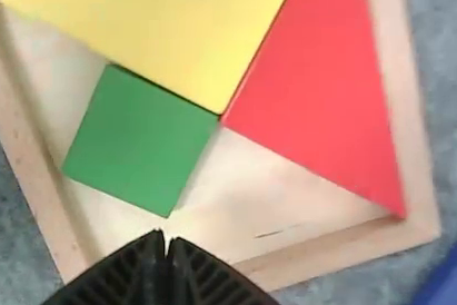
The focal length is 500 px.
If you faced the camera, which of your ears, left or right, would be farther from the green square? left
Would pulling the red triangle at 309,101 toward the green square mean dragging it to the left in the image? yes
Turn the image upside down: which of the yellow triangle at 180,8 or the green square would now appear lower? the yellow triangle
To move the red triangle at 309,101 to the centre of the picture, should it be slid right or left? left
